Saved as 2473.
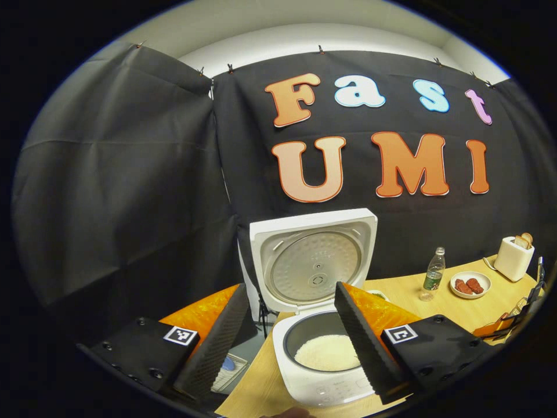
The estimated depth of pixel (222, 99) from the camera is 873 mm.
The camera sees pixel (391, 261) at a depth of 719 mm.
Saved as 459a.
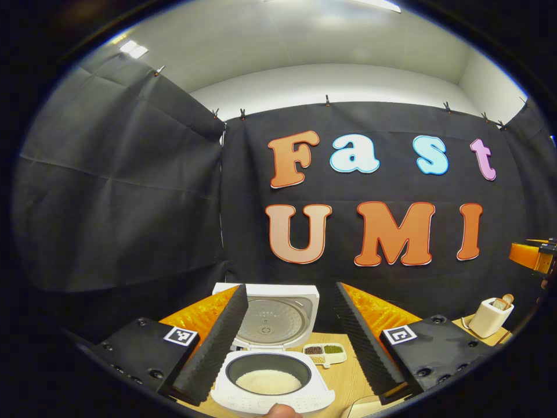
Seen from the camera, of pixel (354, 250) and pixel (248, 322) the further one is pixel (354, 250).
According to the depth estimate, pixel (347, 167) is 827 mm from the camera.
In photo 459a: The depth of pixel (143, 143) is 566 mm.
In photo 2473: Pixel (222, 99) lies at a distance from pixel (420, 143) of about 1064 mm.
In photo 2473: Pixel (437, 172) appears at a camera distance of 569 mm.
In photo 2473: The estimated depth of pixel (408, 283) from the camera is 579 mm.
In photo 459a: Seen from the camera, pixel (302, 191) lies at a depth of 908 mm.
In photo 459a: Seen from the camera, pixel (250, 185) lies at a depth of 1048 mm.
